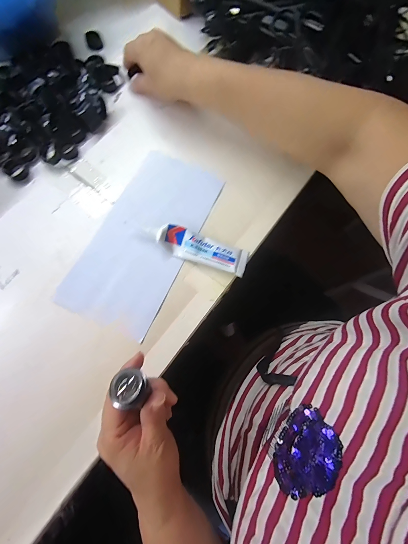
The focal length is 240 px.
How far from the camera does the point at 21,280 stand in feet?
0.932

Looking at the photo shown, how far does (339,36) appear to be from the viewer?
34.6 centimetres

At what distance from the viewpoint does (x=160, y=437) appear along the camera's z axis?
0.655 feet

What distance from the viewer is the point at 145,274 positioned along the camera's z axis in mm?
293

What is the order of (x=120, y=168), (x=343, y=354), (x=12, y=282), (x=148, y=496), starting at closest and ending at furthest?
1. (x=148, y=496)
2. (x=343, y=354)
3. (x=12, y=282)
4. (x=120, y=168)

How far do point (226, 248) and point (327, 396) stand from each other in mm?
185

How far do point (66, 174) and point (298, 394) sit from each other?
1.274 ft

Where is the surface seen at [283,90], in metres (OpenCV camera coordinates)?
(0.085, -0.193, 0.257)

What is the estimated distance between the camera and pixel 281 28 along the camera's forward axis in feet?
1.148

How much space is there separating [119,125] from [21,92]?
0.428ft

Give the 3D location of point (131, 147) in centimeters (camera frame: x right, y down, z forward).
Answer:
(-10.4, -17.8, 34.5)

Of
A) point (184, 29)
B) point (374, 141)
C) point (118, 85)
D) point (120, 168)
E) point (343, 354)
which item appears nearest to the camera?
point (374, 141)

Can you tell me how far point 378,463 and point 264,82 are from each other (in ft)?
1.202

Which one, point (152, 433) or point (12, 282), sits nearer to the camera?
point (152, 433)

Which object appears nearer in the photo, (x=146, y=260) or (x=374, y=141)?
(x=374, y=141)

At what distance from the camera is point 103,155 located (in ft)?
1.109

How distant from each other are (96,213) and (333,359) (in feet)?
1.070

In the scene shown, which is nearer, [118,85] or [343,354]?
[343,354]

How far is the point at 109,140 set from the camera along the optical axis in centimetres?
34.7

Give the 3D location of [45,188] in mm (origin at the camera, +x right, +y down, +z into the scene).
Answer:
(-208, -109, 316)

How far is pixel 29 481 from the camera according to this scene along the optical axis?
246 millimetres

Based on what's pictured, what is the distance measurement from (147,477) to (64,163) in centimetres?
37.2

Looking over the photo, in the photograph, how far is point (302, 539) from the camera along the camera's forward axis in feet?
0.601
